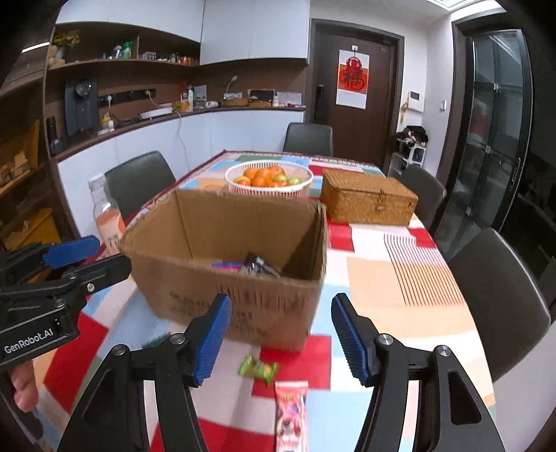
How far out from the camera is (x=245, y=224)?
32.1 cm

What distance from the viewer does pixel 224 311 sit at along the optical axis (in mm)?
107

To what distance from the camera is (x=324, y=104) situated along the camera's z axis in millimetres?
1960

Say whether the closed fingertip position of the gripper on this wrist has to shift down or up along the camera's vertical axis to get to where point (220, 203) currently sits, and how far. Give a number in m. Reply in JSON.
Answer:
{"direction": "up", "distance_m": 0.090}

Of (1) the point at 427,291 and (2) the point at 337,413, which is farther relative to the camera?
(1) the point at 427,291

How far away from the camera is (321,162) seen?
1.006 meters

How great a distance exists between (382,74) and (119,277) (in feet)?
8.697

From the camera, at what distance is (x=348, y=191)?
1.599 ft

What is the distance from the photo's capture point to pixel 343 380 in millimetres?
226

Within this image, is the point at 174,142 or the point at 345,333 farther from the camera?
the point at 174,142

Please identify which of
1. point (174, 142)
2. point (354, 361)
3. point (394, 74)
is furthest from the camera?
point (394, 74)

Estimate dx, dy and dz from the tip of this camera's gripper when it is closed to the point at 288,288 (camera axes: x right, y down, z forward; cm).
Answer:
(0.5, 0.4, 4.3)

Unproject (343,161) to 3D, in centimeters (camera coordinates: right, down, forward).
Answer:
(32.9, -41.6, 105.4)

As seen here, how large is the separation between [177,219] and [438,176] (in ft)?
6.475

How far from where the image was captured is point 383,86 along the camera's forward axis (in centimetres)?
169.8

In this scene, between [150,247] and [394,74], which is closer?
[150,247]

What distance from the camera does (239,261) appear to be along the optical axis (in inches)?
14.67

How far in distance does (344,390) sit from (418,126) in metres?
2.404

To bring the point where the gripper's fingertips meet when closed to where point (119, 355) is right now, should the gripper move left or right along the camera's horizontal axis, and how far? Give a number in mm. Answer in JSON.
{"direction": "left", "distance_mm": 66}

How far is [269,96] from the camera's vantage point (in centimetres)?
178.8

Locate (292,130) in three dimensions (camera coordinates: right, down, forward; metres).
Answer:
(0.089, -0.873, 1.562)

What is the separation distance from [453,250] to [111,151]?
2433 mm

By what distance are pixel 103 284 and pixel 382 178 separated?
69.0 centimetres

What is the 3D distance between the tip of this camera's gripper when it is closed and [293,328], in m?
0.102

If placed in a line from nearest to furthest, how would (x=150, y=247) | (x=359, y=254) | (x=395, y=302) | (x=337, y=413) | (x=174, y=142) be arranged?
(x=337, y=413)
(x=150, y=247)
(x=395, y=302)
(x=359, y=254)
(x=174, y=142)

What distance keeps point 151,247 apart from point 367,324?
28.5 cm

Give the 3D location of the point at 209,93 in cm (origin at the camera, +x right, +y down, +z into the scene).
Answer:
(-78.6, -159.6, 184.9)
